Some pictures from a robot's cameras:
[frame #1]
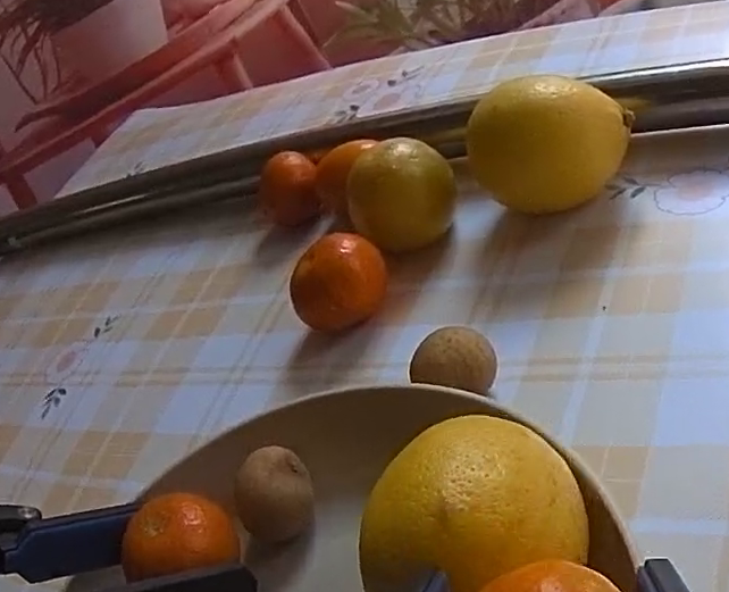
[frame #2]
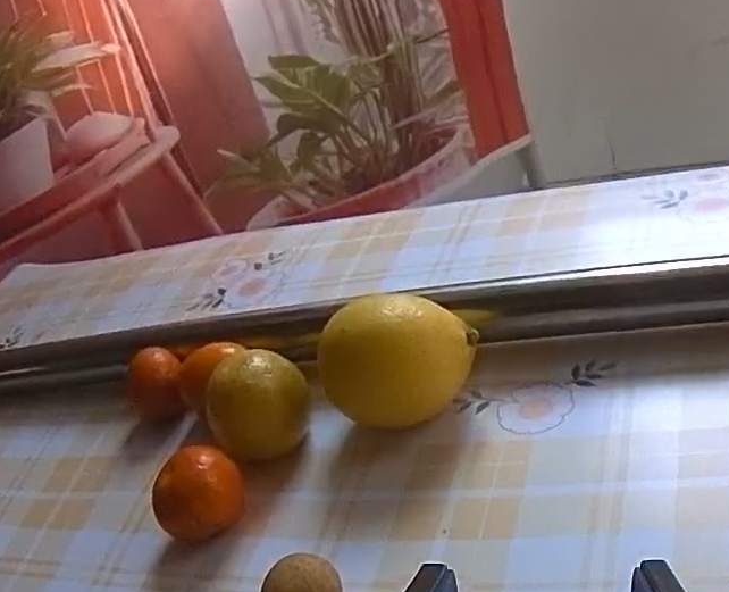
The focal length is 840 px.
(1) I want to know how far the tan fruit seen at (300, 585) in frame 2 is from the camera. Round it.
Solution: approx. 0.27 m
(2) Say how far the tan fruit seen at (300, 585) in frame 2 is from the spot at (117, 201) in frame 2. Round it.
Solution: approx. 0.85 m
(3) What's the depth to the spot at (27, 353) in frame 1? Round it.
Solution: approx. 0.47 m
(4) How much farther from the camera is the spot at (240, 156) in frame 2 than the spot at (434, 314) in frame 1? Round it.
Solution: 0.78 m
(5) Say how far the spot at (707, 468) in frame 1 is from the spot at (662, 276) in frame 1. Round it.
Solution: approx. 0.09 m
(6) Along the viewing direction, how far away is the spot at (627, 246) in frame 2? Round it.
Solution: approx. 0.41 m
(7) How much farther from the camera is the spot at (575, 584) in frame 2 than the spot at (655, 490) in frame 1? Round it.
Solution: 0.04 m
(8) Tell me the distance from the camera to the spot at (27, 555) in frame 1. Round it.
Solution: approx. 0.23 m
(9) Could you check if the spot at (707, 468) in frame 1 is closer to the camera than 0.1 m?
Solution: no
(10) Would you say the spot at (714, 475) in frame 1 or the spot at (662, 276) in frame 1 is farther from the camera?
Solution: the spot at (662, 276) in frame 1
